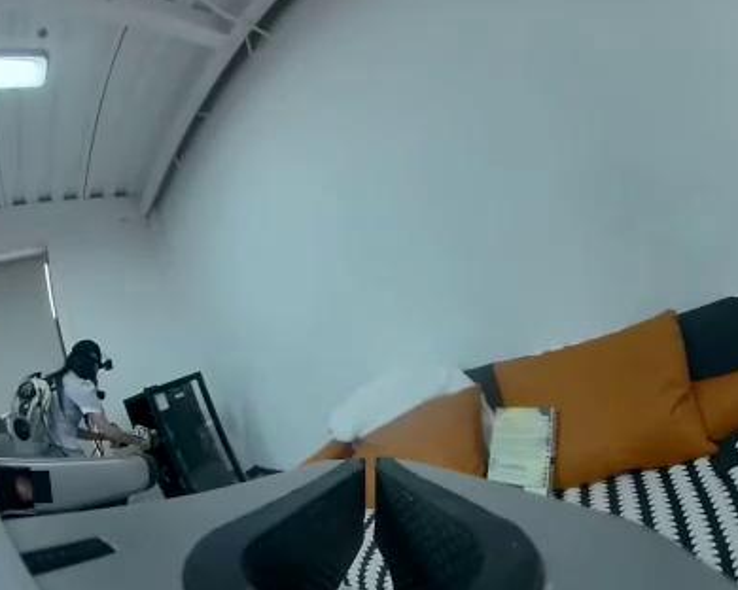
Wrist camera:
Depth estimate for the spot at pixel x=218, y=365, please. (Unit: m) Roughly is fine. Just the number.
2.1
i need the depth for the spot at pixel x=199, y=207
(Unit: m) Roughly is fine. Just the number.
1.9
Looking at this photo, what's the depth of the spot at pixel x=161, y=386 (m)? Roughly is fine. Just the number.
1.5
How far off is the spot at pixel x=343, y=498 from the spot at pixel x=175, y=432 (m)? Roughly is fine. Just the number.
2.0
In terms of depth, which comes first from the camera: the spot at pixel x=343, y=498 or the spot at pixel x=175, y=432?
spot at pixel x=343, y=498
What distance is there between the spot at pixel x=390, y=301 and the spot at pixel x=175, y=466 (m)? Roughly is fine. Just the number.
1.6
